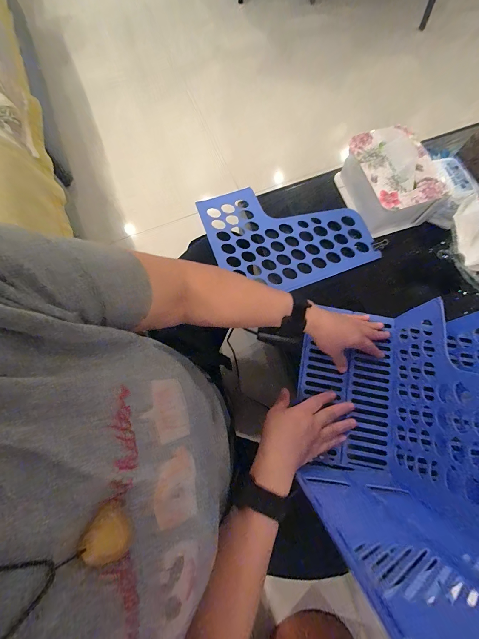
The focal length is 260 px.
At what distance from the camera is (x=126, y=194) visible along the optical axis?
5.832 ft

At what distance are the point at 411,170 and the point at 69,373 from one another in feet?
1.821

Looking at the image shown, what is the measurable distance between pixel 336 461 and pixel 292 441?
0.103m

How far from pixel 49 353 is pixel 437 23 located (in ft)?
6.850

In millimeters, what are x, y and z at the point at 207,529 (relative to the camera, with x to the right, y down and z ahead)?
(-25, 179, 234)

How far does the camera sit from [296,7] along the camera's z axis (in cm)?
129.9

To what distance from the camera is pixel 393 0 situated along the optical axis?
3.735 feet

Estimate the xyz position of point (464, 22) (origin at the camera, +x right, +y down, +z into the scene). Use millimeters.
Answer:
(1114, -1462, 1165)

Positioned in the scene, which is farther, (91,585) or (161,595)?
(161,595)

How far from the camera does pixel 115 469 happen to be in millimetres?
182

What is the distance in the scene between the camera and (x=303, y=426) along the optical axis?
0.376 m

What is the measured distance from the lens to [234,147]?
1.862 meters

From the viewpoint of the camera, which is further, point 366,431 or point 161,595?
point 366,431

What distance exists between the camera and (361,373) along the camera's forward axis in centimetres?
44.0

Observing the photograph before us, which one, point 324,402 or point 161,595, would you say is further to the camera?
point 324,402

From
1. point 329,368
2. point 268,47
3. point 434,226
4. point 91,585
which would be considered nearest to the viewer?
point 91,585

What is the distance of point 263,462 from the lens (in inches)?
13.45

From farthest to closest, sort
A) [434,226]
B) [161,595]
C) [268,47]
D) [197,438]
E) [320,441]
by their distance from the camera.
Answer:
[268,47] > [434,226] > [320,441] > [197,438] > [161,595]

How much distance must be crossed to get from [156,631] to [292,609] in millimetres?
820

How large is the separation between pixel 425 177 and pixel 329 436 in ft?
1.546

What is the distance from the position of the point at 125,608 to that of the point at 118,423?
0.332 ft

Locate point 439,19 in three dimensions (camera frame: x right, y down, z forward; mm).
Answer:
(978, -1461, 1160)

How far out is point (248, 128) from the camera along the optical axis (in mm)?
1790
